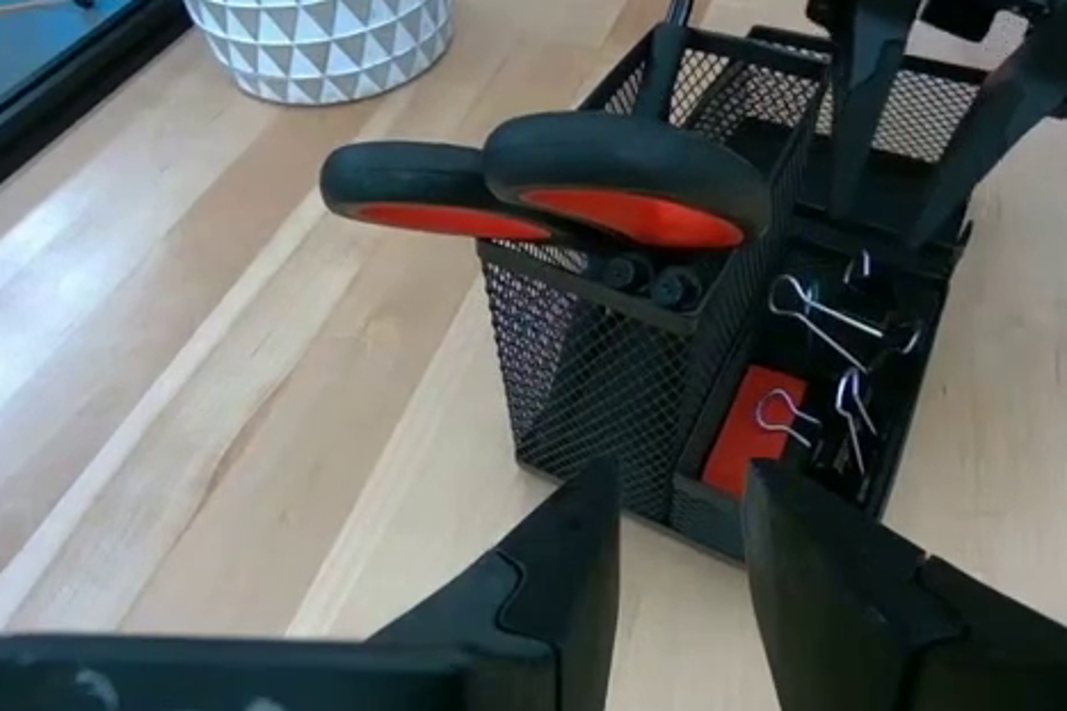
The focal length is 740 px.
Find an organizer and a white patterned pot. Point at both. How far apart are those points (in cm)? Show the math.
Organizer: at (634, 380), depth ≈ 17.2 cm
White patterned pot: at (302, 17), depth ≈ 33.5 cm
Gap in the image plane ≈ 21.6 cm
Depth gap = 33.5 - 17.2 = 16.3 cm
Total distance = √(gap in the image plane² + depth gap²) = √(21.6² + 16.3²) = 27.1 cm
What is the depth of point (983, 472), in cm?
23.5
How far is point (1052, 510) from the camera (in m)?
0.226
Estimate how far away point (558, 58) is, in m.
0.397
